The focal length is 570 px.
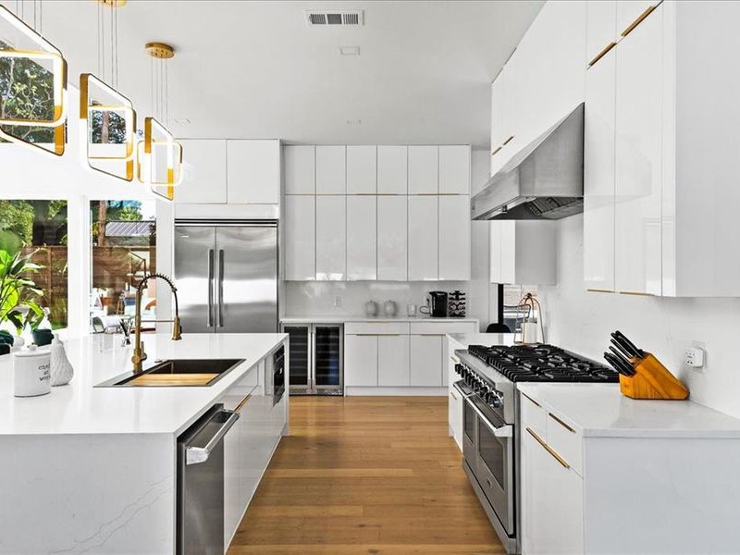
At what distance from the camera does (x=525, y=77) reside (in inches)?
138

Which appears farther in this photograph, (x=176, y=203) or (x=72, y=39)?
(x=176, y=203)

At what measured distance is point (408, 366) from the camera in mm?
6268

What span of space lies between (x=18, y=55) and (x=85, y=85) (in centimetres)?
37

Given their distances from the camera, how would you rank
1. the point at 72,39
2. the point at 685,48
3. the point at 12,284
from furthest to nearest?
the point at 12,284
the point at 72,39
the point at 685,48

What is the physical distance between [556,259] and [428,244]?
8.80 ft

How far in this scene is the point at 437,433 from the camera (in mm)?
4779

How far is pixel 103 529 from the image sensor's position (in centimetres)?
168

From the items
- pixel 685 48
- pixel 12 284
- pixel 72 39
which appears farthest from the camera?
pixel 12 284

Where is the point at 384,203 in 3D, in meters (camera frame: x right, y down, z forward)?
(0.16, -0.85, 6.53)

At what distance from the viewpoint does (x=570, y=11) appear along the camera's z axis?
2778mm

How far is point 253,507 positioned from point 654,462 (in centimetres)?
217

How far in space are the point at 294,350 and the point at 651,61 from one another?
4.93 meters

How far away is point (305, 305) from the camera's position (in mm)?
6817

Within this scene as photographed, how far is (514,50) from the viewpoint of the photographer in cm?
371

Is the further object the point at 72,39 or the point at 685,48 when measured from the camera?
the point at 72,39

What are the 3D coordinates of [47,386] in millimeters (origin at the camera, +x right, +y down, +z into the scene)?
(-1237, 417, 2154)

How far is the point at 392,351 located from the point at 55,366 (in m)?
4.29

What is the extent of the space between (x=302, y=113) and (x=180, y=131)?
1545 mm

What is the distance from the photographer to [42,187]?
252 inches

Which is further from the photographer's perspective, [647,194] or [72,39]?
[72,39]

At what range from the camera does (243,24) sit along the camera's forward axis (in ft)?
11.0

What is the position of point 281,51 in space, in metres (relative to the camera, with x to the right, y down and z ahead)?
(-0.59, -1.50, 3.76)
